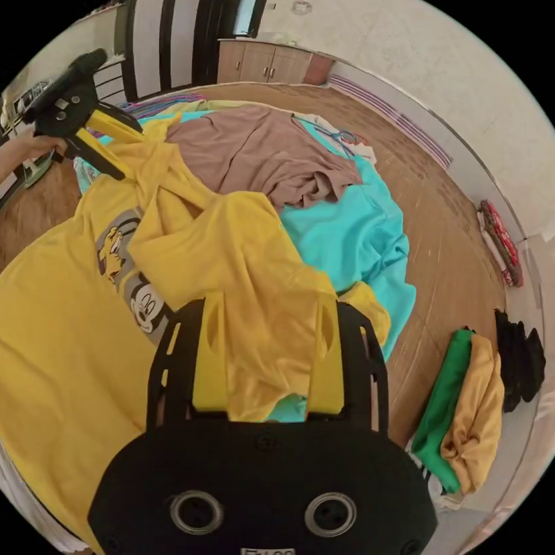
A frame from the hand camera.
the spot at [295, 460] distance from viewpoint ... 35 millimeters
the spot at [380, 295] distance from viewpoint ... 252 millimeters
the spot at [419, 359] distance from viewpoint ... 278 millimeters
